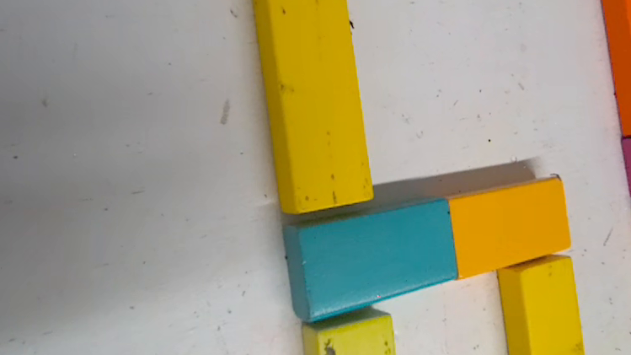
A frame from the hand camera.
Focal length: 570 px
> How long is the teal rectangular block @ [356, 260] from one end to the other? Answer in a sentence.
Measured along its longest side, the teal rectangular block @ [356, 260] is about 61 mm.
> What's the depth of the teal rectangular block @ [356, 260] in this frame? Answer in a sentence.
The range from the camera to the teal rectangular block @ [356, 260] is 191 mm.
> If I'm looking through this camera, how far away is the long yellow plank @ [536, 285]? Answer in a sentence.
The camera depth at the long yellow plank @ [536, 285] is 230 mm.
